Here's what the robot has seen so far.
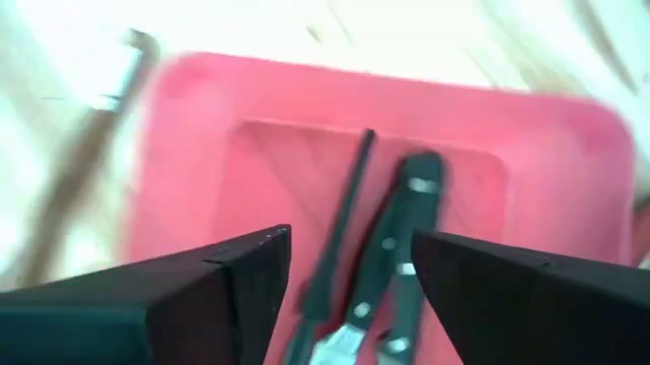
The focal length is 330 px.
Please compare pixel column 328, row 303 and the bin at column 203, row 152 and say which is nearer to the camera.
pixel column 328, row 303
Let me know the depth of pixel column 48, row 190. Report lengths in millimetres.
189
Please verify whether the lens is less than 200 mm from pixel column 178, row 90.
Yes
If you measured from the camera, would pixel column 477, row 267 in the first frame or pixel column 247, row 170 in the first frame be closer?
pixel column 477, row 267 in the first frame
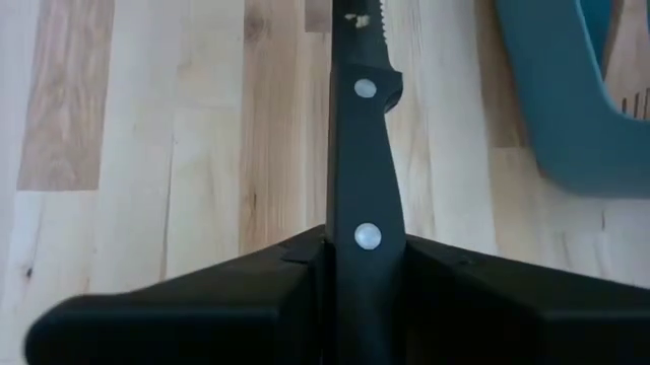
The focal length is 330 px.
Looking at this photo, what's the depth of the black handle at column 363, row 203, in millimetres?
80
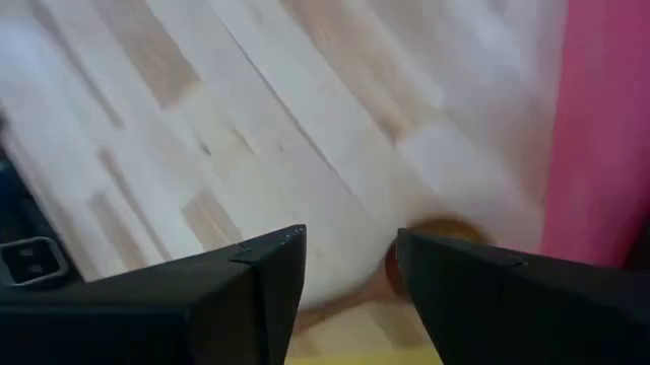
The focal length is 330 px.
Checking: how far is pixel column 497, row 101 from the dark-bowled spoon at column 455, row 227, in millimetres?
83
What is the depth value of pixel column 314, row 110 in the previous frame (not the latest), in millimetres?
229
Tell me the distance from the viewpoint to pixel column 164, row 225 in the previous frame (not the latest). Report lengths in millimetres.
207
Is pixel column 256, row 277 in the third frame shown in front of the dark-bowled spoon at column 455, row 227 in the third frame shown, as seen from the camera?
Yes
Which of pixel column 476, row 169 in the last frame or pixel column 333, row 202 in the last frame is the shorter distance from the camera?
pixel column 476, row 169 in the last frame
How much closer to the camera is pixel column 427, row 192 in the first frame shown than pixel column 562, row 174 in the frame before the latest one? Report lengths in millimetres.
47
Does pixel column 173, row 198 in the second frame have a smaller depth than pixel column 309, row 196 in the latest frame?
Yes
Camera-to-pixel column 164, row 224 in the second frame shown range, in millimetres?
207
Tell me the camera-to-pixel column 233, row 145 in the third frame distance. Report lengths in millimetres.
266
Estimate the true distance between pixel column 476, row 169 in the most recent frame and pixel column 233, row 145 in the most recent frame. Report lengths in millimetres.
182
